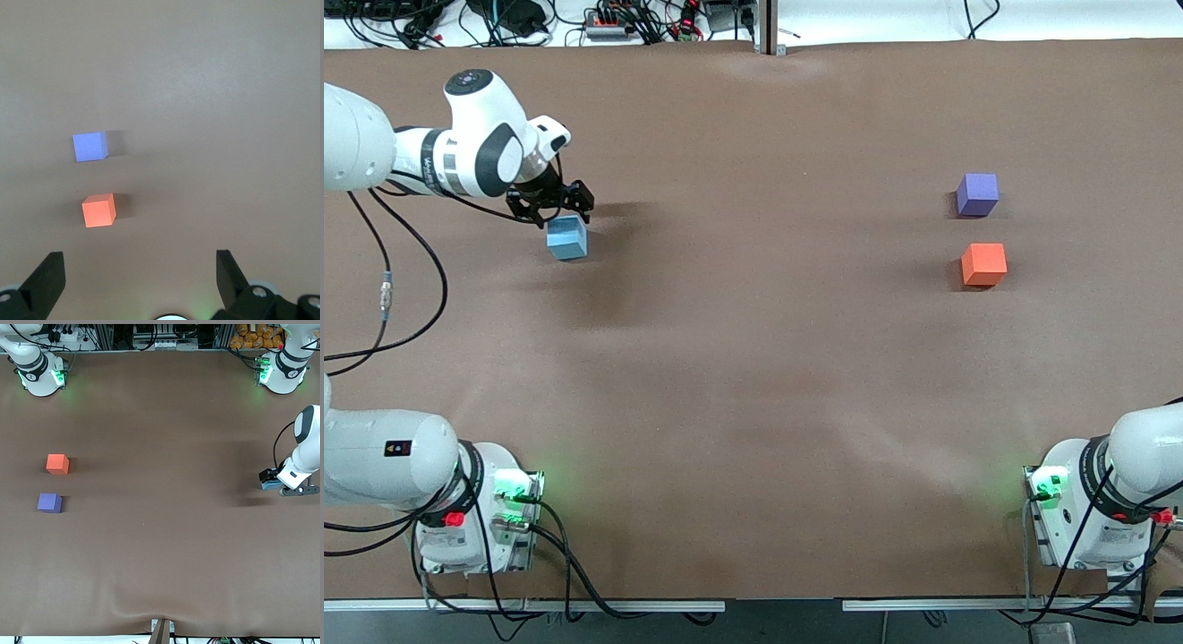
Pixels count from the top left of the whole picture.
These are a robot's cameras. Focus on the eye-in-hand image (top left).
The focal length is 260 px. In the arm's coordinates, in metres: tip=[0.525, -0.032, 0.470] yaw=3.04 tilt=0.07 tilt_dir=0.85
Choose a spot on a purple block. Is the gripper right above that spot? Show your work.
Purple block: pixel (90, 146)
Where the gripper would land: (159, 152)
Offset right in the image ≈ -0.149 m
Offset up in the image ≈ 0.023 m
Image right, in the arm's axes = (cos(yaw), sin(yaw)) = (cos(3.04), sin(3.04)) = (-0.995, 0.101)
Image up, in the arm's axes = (-sin(yaw), cos(yaw)) = (-0.101, -0.995)
Move = offset right × image right + offset up × image up = -0.149 × (-0.995, 0.101) + 0.023 × (-0.101, -0.995) = (0.146, -0.038) m
New position = tip + move = (0.525, -0.032) + (0.146, -0.038) = (0.671, -0.070) m
Distance to move = √(0.146² + (-0.038)²) = 0.151 m
Lined up (within 0.02 m)? 0.151 ≥ 0.02, so no
